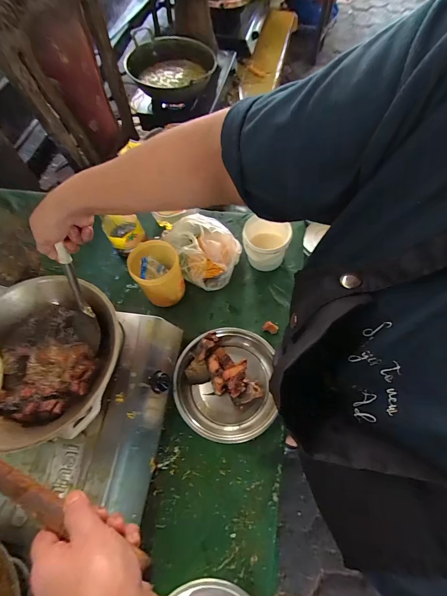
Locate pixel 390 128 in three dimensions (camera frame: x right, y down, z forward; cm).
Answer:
(10.0, -10.2, 16.8)

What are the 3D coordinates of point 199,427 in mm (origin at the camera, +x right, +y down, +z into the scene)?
(-54, 286, 615)

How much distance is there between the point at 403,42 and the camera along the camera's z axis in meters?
0.16

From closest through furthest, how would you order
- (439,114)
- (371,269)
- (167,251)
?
1. (439,114)
2. (371,269)
3. (167,251)

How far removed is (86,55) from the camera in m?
0.92

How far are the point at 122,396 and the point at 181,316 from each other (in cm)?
27.2

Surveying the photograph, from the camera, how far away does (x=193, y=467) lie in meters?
0.61

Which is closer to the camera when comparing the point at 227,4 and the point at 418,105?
the point at 418,105

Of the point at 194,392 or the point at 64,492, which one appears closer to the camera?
the point at 64,492

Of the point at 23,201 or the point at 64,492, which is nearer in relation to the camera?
the point at 64,492

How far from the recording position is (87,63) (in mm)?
915

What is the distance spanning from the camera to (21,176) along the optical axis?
1298 millimetres

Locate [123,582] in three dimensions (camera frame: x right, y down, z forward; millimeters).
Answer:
(-70, 198, 195)

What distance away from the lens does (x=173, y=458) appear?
0.61 metres

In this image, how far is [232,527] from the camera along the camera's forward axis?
563 millimetres

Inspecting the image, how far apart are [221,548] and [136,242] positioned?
0.75 m

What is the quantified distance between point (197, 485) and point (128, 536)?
396 mm

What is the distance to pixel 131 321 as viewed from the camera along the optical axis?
0.65 meters

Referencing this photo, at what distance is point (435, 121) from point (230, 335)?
1.981 feet

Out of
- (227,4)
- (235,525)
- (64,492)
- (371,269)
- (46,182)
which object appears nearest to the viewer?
(371,269)

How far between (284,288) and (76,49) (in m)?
0.98

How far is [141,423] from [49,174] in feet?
6.26

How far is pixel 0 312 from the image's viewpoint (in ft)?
1.83
